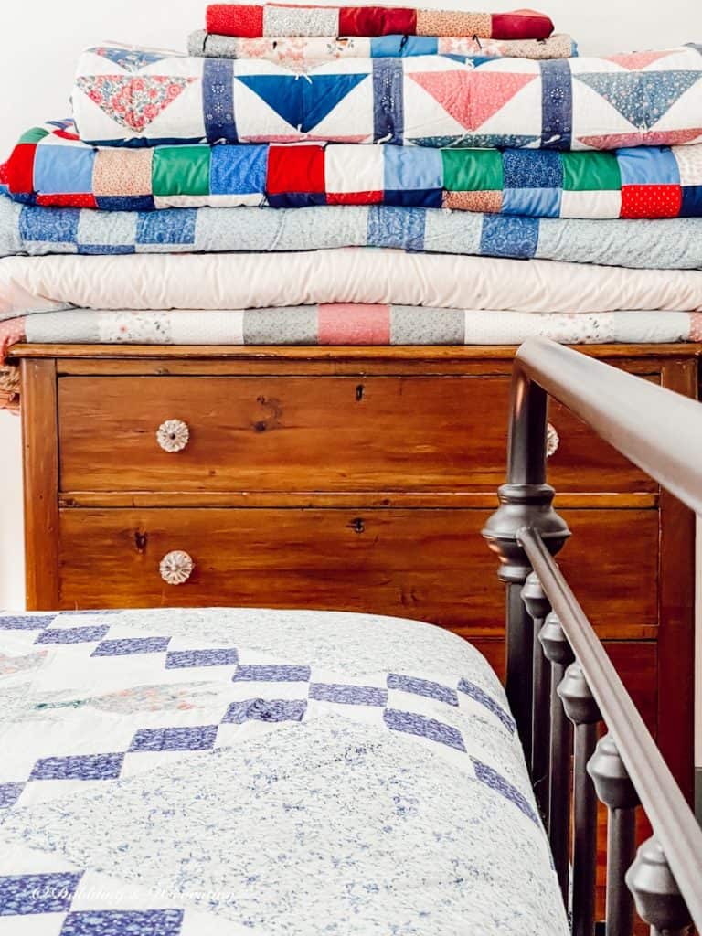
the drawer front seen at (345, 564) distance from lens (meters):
2.307
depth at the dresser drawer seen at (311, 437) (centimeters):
229.7
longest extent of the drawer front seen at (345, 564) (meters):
0.850
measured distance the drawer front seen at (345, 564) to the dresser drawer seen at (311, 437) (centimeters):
19.0
